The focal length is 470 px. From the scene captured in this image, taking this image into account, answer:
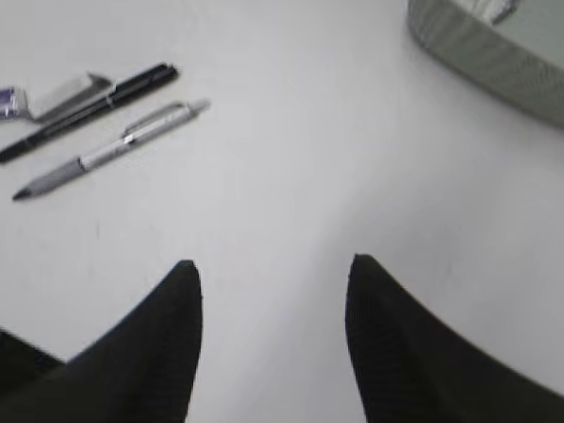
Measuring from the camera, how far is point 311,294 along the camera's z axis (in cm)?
31.9

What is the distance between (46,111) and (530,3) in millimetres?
327

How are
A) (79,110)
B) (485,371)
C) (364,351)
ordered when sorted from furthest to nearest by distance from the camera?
(79,110) → (364,351) → (485,371)

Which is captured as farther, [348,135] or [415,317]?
[348,135]

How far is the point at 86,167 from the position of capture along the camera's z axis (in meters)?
0.312

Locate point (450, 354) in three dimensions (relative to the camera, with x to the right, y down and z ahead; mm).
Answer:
(27, 23, 78)

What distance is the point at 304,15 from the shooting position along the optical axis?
12.34 inches

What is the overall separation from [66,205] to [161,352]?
0.875ft

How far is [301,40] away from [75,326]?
0.814ft

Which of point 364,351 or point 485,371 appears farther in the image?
point 364,351

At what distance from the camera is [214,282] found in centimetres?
32.0

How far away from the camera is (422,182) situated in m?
0.317

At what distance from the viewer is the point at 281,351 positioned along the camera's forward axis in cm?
32.1

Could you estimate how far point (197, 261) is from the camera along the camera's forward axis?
0.319 metres

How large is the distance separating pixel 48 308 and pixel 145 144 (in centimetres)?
13.0

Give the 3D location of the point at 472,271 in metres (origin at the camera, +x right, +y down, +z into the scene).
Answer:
(0.128, 0.040, 0.318)

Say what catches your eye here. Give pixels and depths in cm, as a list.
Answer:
- pens (108, 153): 31.3 cm
- basket (488, 53): 24.7 cm

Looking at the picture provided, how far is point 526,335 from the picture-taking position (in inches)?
12.57
